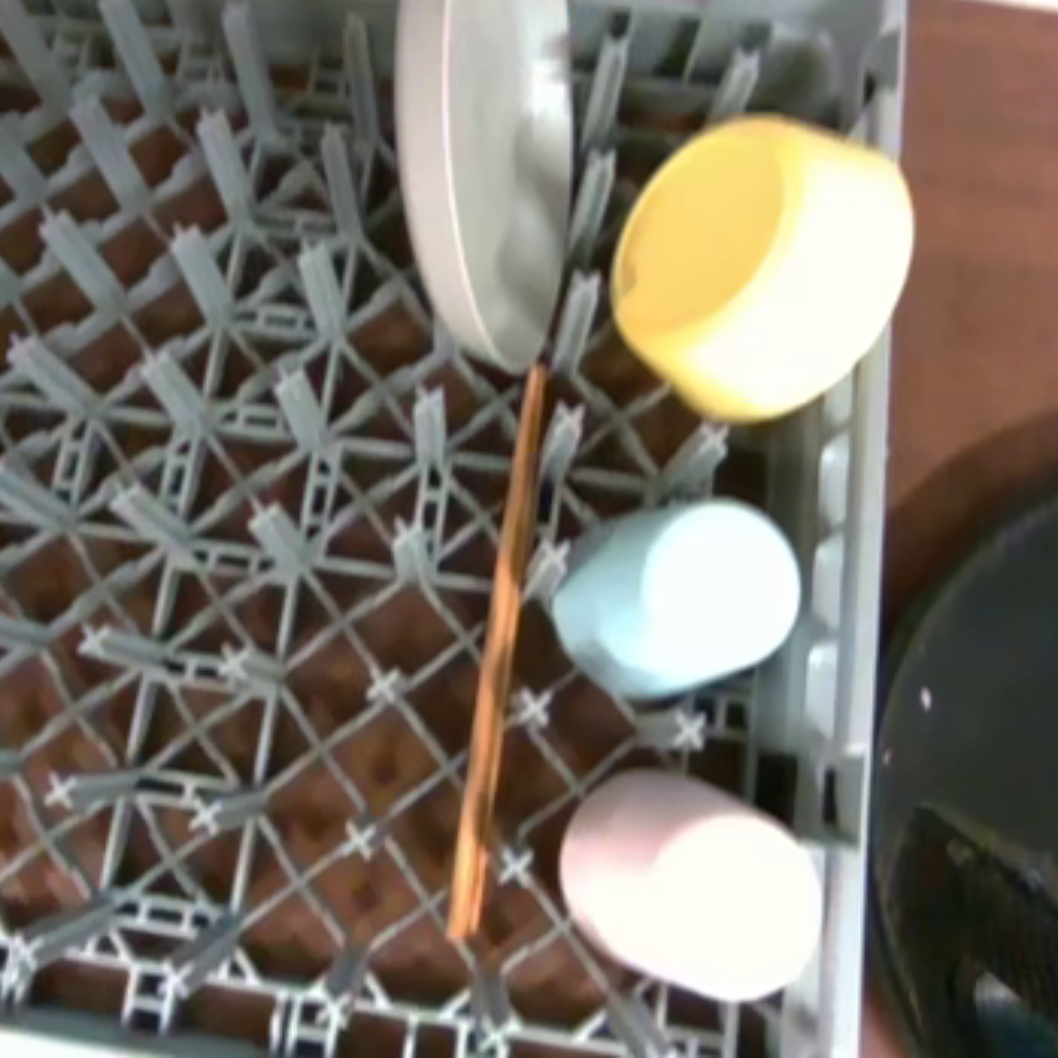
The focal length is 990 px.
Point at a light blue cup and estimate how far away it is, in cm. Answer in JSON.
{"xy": [677, 595], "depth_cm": 33.1}
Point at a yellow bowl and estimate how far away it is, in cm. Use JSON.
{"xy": [768, 265], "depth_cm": 34.4}
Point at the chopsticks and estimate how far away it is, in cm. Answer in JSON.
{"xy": [498, 650], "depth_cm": 41.0}
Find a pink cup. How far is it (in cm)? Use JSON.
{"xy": [683, 886], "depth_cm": 31.4}
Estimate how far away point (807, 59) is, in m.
0.440
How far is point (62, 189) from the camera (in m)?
0.483
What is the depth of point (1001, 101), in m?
0.496
